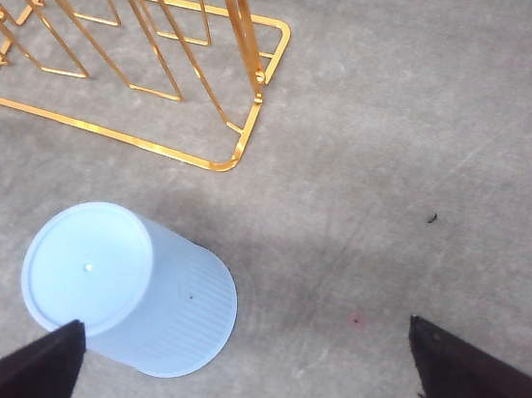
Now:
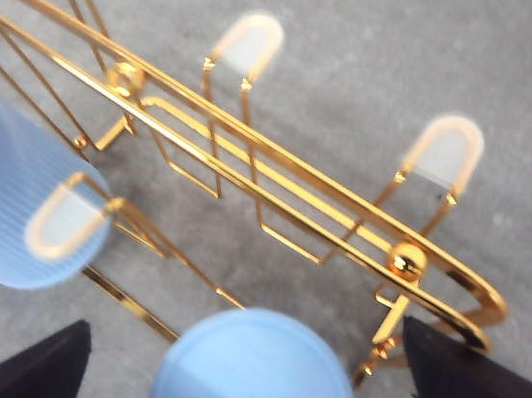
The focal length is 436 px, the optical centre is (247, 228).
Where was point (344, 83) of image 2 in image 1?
out of view
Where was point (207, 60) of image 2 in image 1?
out of view
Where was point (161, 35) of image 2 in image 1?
out of view
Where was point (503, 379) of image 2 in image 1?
on the gripper
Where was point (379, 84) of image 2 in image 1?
out of view
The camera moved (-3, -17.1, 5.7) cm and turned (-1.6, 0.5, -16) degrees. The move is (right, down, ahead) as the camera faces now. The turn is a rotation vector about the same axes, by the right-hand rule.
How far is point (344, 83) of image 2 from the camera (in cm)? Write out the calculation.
In image 1: out of view, so can't triangulate
Depth ≈ 31.7 cm
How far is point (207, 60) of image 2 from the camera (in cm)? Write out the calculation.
In image 1: out of view, so can't triangulate
Depth ≈ 32.8 cm
